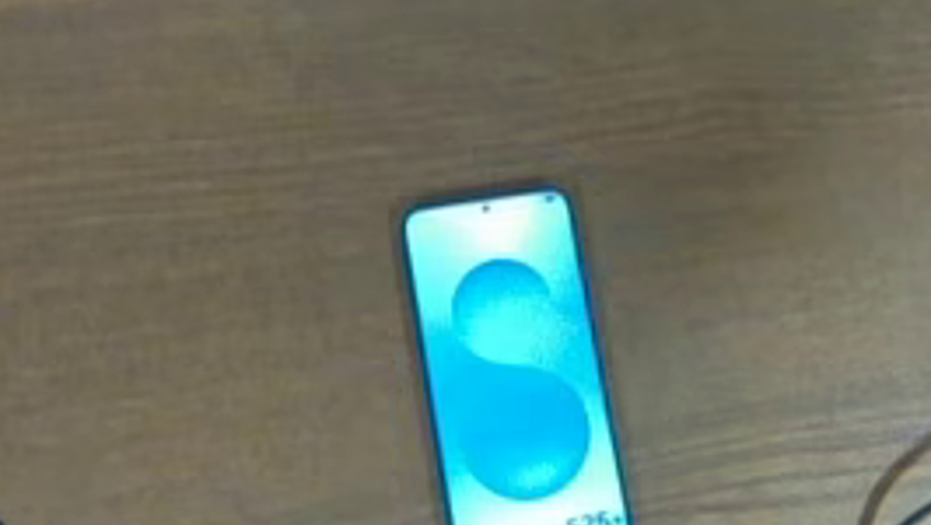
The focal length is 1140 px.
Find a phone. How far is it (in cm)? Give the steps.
Pixel: (491, 246)
Edges: (427, 396), (600, 366)
Apparent size = √((600 − 427)² + (396 − 366)²) = 176 px
Real size ≈ 7.5 cm
Depth = focal length × real size / apparent size = 1140 × 7.5 / 176 = 48.6 cm
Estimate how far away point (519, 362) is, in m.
0.489
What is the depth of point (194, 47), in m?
0.505
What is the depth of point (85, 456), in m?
0.459
